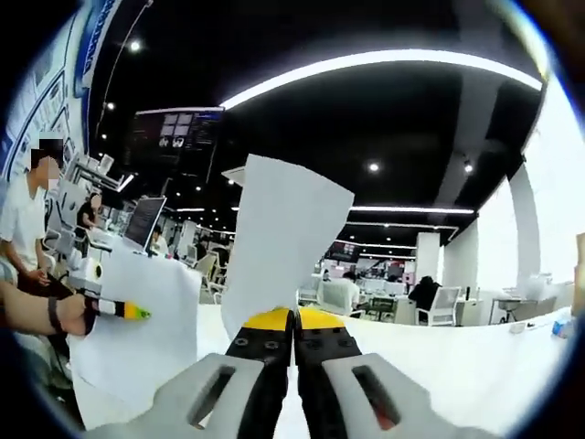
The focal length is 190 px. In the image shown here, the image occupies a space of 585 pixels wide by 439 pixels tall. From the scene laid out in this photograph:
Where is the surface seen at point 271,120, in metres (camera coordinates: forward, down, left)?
(2.516, -1.481, 0.314)

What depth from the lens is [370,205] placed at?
402.0 cm

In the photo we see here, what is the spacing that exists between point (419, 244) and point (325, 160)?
3882 mm

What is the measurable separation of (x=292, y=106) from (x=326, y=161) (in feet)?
3.970

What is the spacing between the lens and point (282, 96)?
2089mm

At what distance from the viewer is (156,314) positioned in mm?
240

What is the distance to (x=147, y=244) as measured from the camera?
0.597 metres

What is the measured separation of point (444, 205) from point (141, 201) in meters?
4.752

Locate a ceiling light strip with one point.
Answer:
(385,57)

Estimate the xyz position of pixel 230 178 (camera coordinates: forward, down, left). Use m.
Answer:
(3.670, -0.869, 1.242)

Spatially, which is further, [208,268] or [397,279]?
[397,279]

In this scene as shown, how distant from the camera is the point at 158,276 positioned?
0.297 meters

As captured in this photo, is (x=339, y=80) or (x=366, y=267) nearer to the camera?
(x=339, y=80)

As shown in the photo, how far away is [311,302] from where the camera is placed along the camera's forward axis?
3559mm

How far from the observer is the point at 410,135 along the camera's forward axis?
6.825 ft

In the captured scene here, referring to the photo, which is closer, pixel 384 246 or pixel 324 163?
pixel 324 163

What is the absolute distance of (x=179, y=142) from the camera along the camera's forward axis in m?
0.720

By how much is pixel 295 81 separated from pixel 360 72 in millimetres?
767
